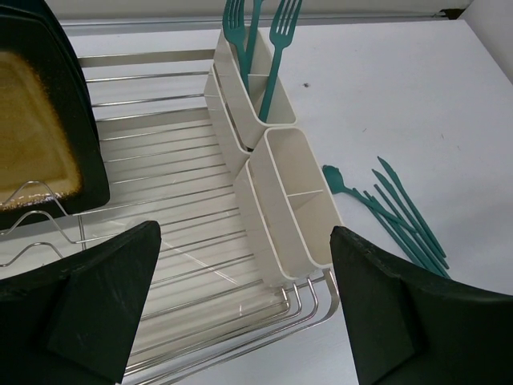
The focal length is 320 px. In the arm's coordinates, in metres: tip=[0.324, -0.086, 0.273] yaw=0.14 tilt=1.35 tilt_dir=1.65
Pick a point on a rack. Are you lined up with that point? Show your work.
Rack: at (211, 312)
Where the gripper would land, going straight down: (201, 300)
Gap right in the picture ≈ 0.012 m
Gap up in the picture ≈ -0.012 m
Picture right, in the arm's axes = (cos(yaw), sin(yaw)) = (cos(0.14), sin(0.14)) = (0.990, 0.140)
Picture up, in the arm's axes = (-sin(yaw), cos(yaw)) = (-0.140, 0.990)
Move = gap right · picture right + gap up · picture up = 0.012 · (0.990, 0.140) + (-0.012) · (-0.140, 0.990) = (0.014, -0.010) m
Goal = tip + move = (0.324, -0.086) + (0.014, -0.010) = (0.338, -0.096) m
Distance to move = √(0.014² + (-0.010)²) = 0.017 m
Lined up (within 0.02 m)? 0.017 < 0.02, so yes
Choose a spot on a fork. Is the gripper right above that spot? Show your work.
Fork: at (287, 14)
Where the gripper would land, going straight down: (201, 300)
Gap right in the picture ≈ 0.044 m
Gap up in the picture ≈ 0.236 m
Picture right, in the arm's axes = (cos(yaw), sin(yaw)) = (cos(0.14), sin(0.14)) = (0.990, 0.140)
Picture up, in the arm's axes = (-sin(yaw), cos(yaw)) = (-0.140, 0.990)
Move = gap right · picture right + gap up · picture up = 0.044 · (0.990, 0.140) + 0.236 · (-0.140, 0.990) = (0.011, 0.240) m
Goal = tip + move = (0.324, -0.086) + (0.011, 0.240) = (0.335, 0.154) m
Distance to move = √(0.011² + 0.240²) = 0.240 m
Lined up (within 0.02 m)? 0.240 ≥ 0.02, so no
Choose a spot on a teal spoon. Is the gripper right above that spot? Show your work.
Teal spoon: at (332, 172)
Where the gripper would land, going straight down: (201, 300)
Gap right in the picture ≈ 0.187 m
Gap up in the picture ≈ 0.200 m
Picture right, in the arm's axes = (cos(yaw), sin(yaw)) = (cos(0.14), sin(0.14)) = (0.990, 0.140)
Picture up, in the arm's axes = (-sin(yaw), cos(yaw)) = (-0.140, 0.990)
Move = gap right · picture right + gap up · picture up = 0.187 · (0.990, 0.140) + 0.200 · (-0.140, 0.990) = (0.157, 0.224) m
Goal = tip + move = (0.324, -0.086) + (0.157, 0.224) = (0.481, 0.138) m
Distance to move = √(0.157² + 0.224²) = 0.274 m
Lined up (within 0.02 m)? 0.274 ≥ 0.02, so no
